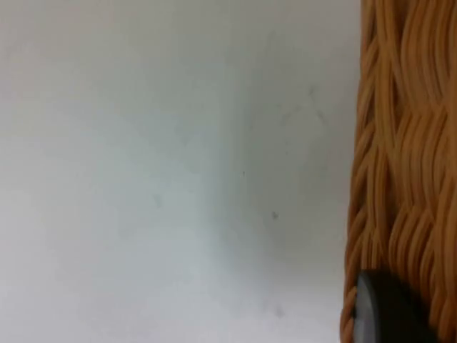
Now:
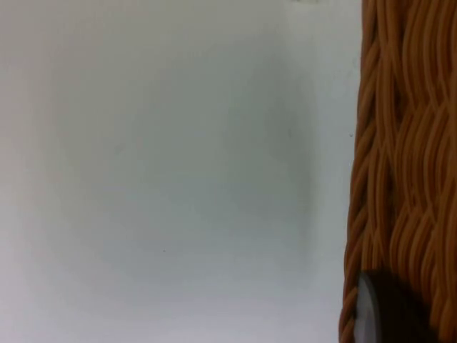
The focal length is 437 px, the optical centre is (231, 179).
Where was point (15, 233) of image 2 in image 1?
out of view
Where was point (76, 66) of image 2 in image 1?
out of view
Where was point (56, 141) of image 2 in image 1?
out of view
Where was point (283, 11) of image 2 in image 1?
out of view
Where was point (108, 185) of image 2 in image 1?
out of view
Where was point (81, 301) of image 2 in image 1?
out of view
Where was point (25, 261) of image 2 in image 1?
out of view
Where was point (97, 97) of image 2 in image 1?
out of view
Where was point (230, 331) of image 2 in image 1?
out of view
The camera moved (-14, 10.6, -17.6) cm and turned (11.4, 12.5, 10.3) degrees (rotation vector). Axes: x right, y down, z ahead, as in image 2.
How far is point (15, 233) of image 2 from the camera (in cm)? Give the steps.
In image 1: out of view, so can't triangulate
Depth ≈ 30.3 cm
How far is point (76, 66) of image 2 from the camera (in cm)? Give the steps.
In image 1: out of view, so can't triangulate
Depth ≈ 32.8 cm
